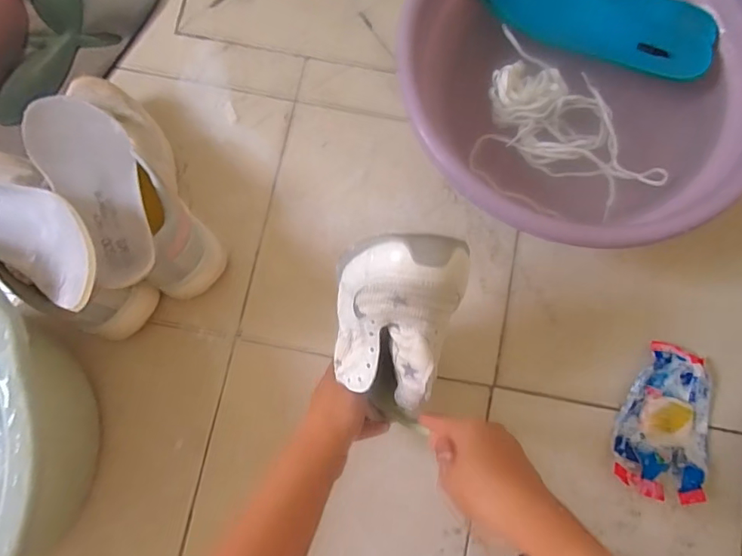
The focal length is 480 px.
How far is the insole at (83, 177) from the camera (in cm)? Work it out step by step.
Edges: (45, 98), (145, 279)
Actual size ≈ 20.2 cm
Apparent size = √((145 - 45)² + (279 - 98)²) = 207 px
Depth = focal length × actual size / apparent size = 480 × 20.2 / 207 = 46.8 cm
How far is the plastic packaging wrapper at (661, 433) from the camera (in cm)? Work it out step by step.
Edges: (667, 342), (657, 500)
Actual size ≈ 17.7 cm
Apparent size = √((667 - 657)² + (500 - 342)²) = 158 px
Depth = focal length × actual size / apparent size = 480 × 17.7 / 158 = 53.8 cm
